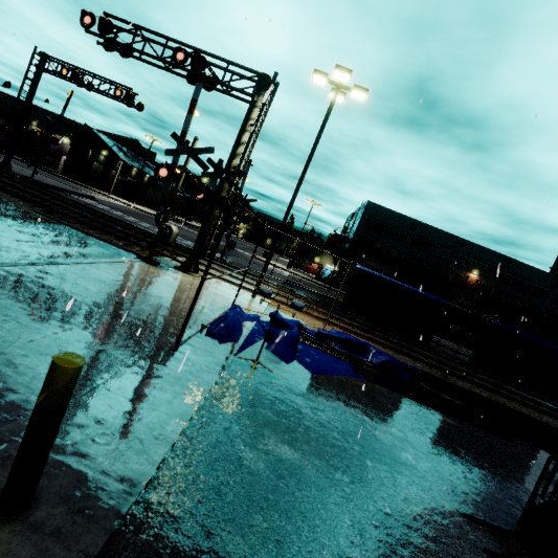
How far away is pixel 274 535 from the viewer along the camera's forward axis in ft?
11.3

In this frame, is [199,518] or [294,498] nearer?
[199,518]

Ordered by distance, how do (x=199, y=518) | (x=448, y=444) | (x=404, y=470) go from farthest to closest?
(x=448, y=444)
(x=404, y=470)
(x=199, y=518)

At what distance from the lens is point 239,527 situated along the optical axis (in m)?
3.38

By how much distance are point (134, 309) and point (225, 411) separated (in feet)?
11.8

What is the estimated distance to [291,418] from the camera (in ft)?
19.5

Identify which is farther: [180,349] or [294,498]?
[180,349]

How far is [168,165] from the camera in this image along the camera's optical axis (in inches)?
497

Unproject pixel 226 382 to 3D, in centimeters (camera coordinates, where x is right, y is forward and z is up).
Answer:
(-96, 625, -190)

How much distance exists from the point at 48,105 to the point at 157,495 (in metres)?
72.8

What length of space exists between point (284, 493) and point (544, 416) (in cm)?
1659

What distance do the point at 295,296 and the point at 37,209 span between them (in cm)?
1372

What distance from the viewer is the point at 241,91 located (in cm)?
1338

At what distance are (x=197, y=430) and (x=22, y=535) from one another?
2258mm

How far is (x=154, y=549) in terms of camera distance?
9.35ft

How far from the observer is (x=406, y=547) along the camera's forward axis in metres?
4.04

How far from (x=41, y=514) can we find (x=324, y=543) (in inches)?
105

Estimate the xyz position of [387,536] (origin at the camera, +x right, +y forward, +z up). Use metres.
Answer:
(1.29, 4.09, -3.05)

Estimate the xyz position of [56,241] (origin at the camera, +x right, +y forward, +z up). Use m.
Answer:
(-7.76, 11.68, 1.32)

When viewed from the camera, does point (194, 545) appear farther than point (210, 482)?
No

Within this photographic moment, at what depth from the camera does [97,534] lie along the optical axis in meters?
2.63

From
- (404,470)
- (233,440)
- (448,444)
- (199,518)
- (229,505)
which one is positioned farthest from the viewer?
(448,444)

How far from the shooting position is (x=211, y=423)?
4847 millimetres
